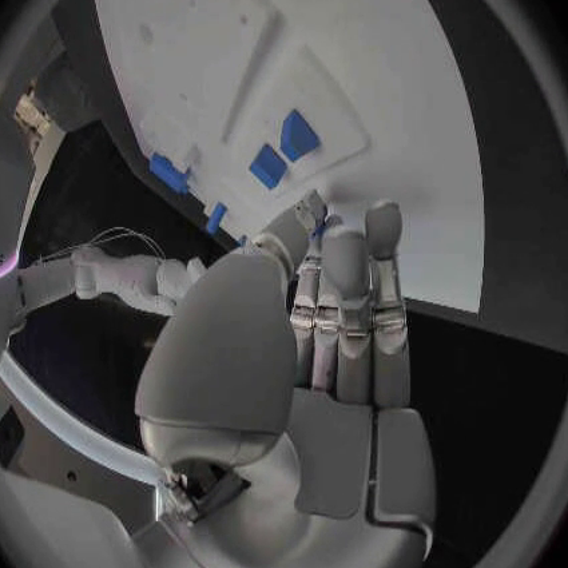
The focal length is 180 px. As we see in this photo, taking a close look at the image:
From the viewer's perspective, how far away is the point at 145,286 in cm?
35.9

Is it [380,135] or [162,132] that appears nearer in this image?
[380,135]

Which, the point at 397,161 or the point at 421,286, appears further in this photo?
the point at 421,286

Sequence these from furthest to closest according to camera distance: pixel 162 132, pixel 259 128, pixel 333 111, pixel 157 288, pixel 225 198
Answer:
pixel 157 288
pixel 225 198
pixel 162 132
pixel 259 128
pixel 333 111

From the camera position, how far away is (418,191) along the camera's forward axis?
0.09 meters

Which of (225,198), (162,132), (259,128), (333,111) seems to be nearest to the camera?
(333,111)

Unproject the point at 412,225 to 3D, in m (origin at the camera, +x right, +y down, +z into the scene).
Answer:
(0.091, -0.033, 0.107)

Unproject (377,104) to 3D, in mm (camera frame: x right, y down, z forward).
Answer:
(45, -67, 63)

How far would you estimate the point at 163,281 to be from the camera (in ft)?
1.24

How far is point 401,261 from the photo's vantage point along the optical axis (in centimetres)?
14.6

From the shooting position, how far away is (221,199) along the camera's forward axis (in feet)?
0.83

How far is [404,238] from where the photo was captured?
0.12 meters

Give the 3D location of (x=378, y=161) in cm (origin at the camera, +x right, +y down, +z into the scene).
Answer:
(5.5, -5.6, 8.7)

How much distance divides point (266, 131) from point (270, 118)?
11 mm

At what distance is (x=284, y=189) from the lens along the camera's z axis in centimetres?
14.9

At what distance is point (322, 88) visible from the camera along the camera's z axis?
0.211 ft

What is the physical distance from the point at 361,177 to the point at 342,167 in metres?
0.01

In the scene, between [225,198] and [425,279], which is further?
[225,198]

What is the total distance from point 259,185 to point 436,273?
0.18 meters

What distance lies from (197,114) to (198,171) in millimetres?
113

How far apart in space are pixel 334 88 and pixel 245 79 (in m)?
0.05

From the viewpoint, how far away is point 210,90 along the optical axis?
0.09 meters
